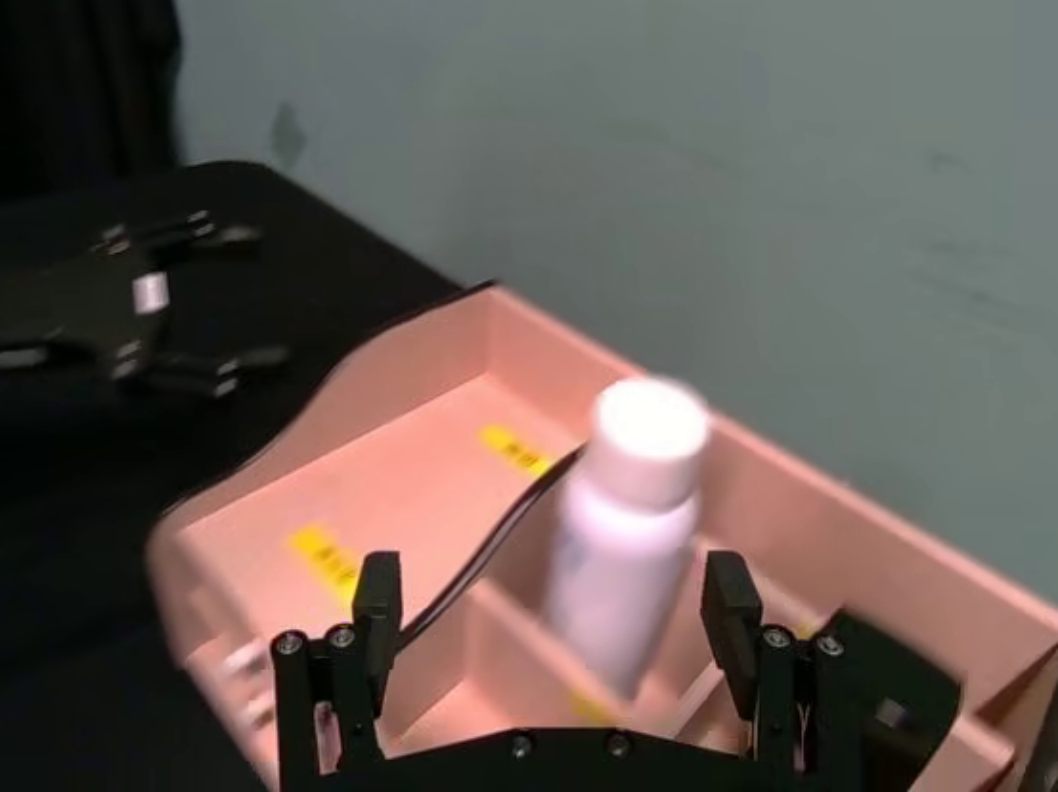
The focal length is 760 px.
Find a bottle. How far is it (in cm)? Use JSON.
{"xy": [630, 523], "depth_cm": 22.5}
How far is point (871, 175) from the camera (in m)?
0.394
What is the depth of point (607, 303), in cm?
55.8
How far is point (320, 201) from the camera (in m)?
0.777
